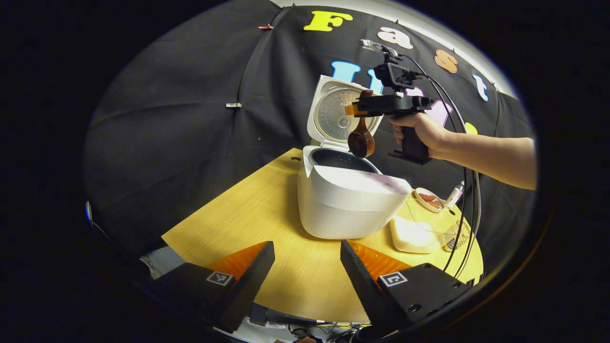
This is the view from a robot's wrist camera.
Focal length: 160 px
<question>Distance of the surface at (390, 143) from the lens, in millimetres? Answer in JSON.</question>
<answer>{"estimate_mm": 745}</answer>
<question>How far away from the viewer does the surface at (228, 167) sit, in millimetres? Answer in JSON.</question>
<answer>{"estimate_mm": 871}</answer>
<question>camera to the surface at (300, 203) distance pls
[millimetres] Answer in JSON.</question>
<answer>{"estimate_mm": 353}</answer>
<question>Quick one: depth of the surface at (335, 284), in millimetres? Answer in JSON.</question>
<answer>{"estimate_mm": 219}</answer>
